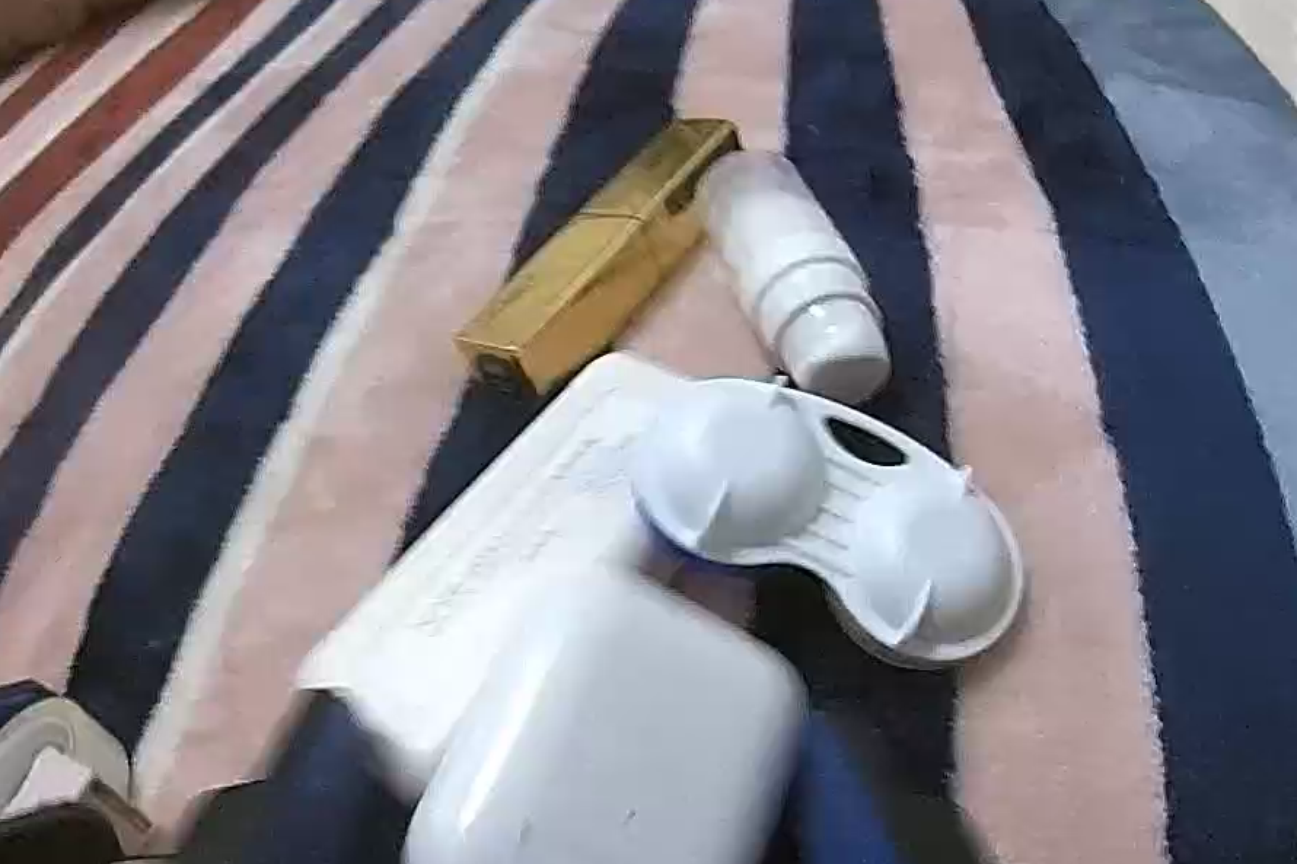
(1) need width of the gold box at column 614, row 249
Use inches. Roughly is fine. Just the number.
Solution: 1
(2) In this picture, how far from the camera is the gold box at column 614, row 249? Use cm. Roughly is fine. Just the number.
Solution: 18
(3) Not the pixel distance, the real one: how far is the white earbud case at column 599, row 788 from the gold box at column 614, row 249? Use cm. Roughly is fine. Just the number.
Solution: 12
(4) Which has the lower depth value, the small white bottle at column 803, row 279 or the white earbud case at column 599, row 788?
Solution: white earbud case
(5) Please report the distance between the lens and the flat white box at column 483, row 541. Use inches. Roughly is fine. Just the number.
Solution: 5
